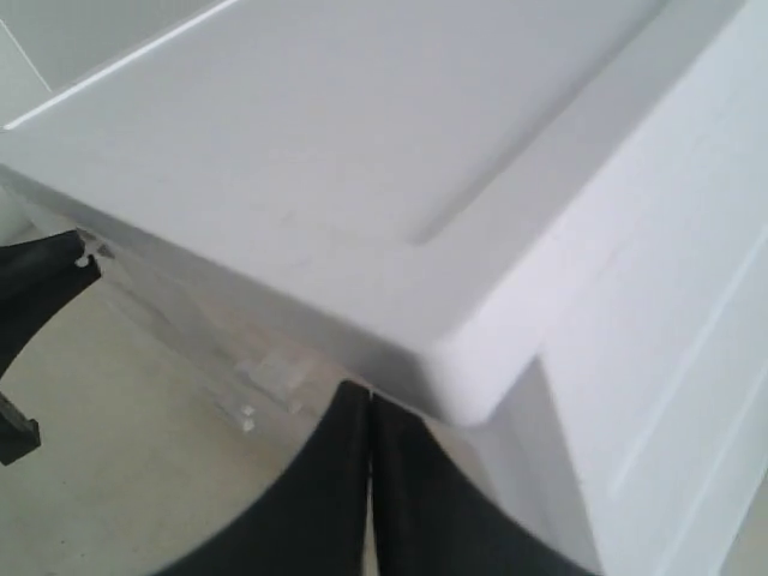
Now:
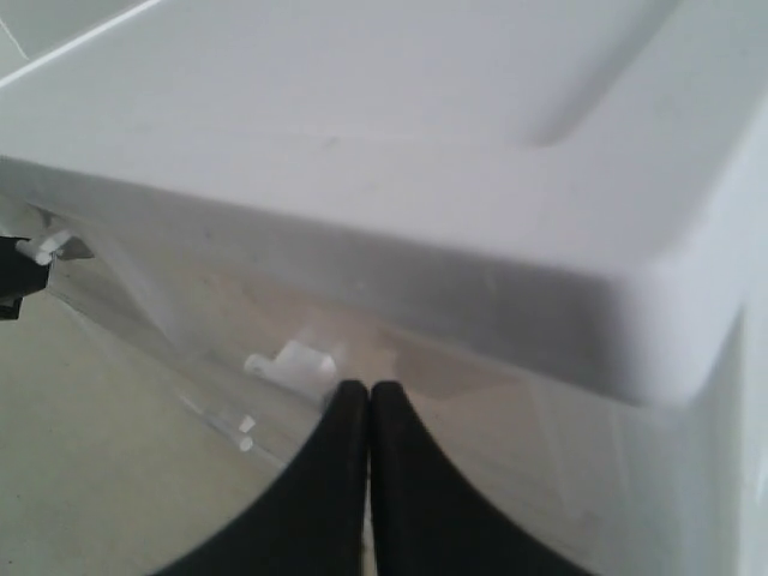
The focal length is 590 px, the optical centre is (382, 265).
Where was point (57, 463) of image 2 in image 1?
[104, 453]
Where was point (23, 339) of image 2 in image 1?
[56, 339]
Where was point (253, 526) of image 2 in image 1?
on the gripper
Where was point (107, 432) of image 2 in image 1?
[150, 423]
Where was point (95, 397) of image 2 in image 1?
[135, 391]
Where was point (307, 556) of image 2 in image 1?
on the gripper
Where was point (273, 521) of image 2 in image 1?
on the gripper
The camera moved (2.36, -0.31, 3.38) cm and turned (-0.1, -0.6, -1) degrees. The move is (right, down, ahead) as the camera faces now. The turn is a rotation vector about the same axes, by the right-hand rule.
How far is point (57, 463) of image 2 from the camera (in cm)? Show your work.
In image 1: (104, 453)
Lens distortion: small
With the camera's turn undone = (104, 453) rotated by (0.1, 0.6, 1) degrees = (108, 446)
Disparity in x = 108 - 57 = 51 px
Pixels from centre = 108 - 382 = -274 px
Depth = (focal length · move right - pixels from centre · move ahead) / disparity = (590 · 2.36 - (-274) · 3.38) / 51 = (1392.4 - (-926.12)) / 51 = 2318.52 / 51 = 45.5 cm
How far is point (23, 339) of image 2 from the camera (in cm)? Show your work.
In image 1: (56, 339)
Lens distortion: small
With the camera's turn undone = (56, 339) rotated by (0.1, 0.6, 1) degrees = (63, 332)
Disparity in x = 63 - 23 = 40 px
Pixels from centre = 63 - 382 = -319 px
Depth = (focal length · move right - pixels from centre · move ahead) / disparity = (590 · 2.36 - (-319) · 3.38) / 40 = (1392.4 - (-1078.22)) / 40 = 2470.62 / 40 = 61.8 cm
